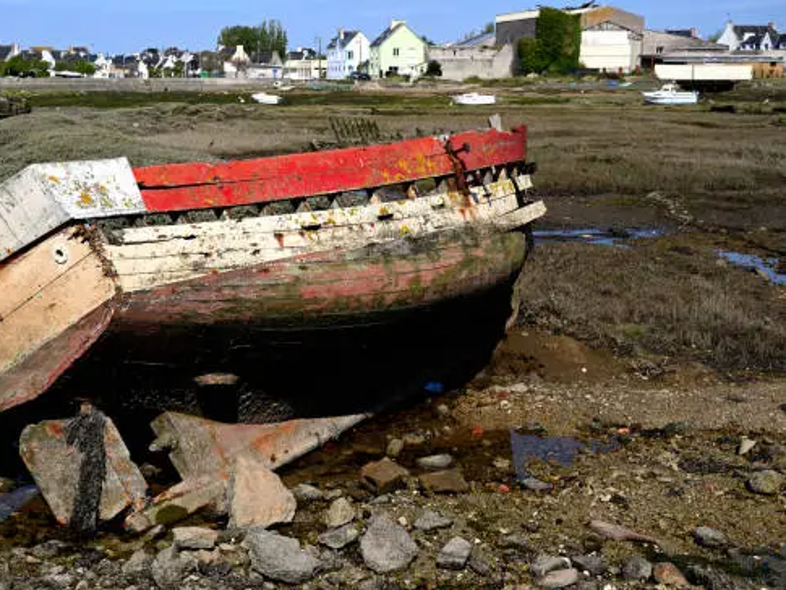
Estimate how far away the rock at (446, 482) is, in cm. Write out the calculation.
Endpoints: (420, 483), (465, 480)
Physical size ≈ 32.6 cm
Size in the image = √((465 - 420)² + (483 - 480)²) = 45 px
Focal length ≈ 940 px
Distance from the camera = focal length × physical size / size in the image = 940 × 32.6 / 45 = 681.0 cm
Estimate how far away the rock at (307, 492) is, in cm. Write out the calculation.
Endpoints: (293, 492), (323, 493)
Physical size ≈ 21.1 cm
Size in the image = √((323 - 293)² + (493 - 492)²) = 30 px
Distance from the camera = focal length × physical size / size in the image = 940 × 21.1 / 30 = 661.1 cm
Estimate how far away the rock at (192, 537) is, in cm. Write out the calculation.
Endpoints: (172, 537), (218, 537)
Physical size ≈ 28.2 cm
Size in the image = 218 - 172 = 46 px
Distance from the camera = focal length × physical size / size in the image = 940 × 28.2 / 46 = 576.3 cm
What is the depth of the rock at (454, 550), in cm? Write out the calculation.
Endpoints: (437, 554), (471, 554)
Physical size ≈ 20.0 cm
Size in the image = 471 - 437 = 34 px
Distance from the camera = focal length × physical size / size in the image = 940 × 20.0 / 34 = 552.9 cm
